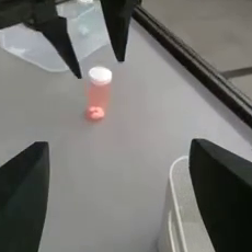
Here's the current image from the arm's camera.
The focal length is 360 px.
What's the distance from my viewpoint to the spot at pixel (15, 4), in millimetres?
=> 283 millimetres
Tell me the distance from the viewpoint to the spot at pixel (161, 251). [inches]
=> 11.5 inches
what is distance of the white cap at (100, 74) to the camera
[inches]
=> 15.3 inches
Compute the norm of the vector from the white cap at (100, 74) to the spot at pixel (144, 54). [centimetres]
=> 17.3 centimetres
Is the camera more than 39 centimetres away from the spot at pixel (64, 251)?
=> no
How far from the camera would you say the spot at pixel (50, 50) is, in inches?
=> 19.0 inches
